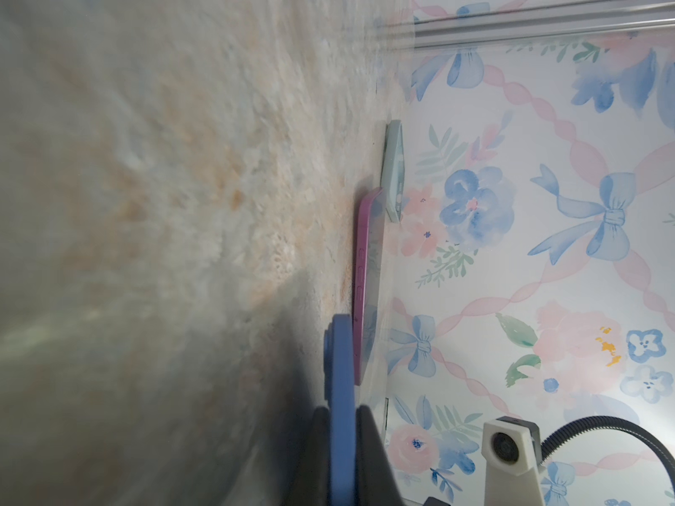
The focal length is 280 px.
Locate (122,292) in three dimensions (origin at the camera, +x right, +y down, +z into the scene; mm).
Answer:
(-35, 6, 46)

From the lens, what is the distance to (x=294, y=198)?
0.335ft

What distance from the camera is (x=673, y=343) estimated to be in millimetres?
494

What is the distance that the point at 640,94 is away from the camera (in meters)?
0.459

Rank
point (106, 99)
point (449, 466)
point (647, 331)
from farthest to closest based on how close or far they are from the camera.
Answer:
1. point (449, 466)
2. point (647, 331)
3. point (106, 99)

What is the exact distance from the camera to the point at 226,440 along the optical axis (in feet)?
0.247

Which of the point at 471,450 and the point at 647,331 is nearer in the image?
the point at 647,331

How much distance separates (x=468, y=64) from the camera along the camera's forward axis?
52.2 centimetres

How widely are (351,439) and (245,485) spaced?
42 mm

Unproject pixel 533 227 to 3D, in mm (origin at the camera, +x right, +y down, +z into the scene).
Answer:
(372, -44, 535)

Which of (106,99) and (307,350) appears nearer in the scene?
(106,99)

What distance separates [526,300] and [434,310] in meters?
0.177

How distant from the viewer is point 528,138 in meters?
0.514

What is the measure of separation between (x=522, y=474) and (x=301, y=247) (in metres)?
0.255

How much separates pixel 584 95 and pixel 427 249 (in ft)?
1.157

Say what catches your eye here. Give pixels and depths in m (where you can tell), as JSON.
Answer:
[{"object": "pale green case", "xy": [394, 171]}, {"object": "purple-edged phone", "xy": [363, 281], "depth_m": 0.196}]

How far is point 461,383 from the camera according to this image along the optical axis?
627 mm

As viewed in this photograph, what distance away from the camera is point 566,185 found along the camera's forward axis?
509 mm
